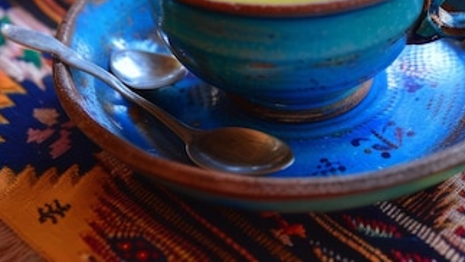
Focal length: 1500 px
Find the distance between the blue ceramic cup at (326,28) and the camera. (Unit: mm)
441 mm
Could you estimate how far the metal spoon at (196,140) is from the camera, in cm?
46.2 cm
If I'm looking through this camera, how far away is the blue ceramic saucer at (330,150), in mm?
467 mm
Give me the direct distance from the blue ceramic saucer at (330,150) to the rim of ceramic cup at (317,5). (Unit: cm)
5.8 cm
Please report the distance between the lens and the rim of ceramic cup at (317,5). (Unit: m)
0.431 m
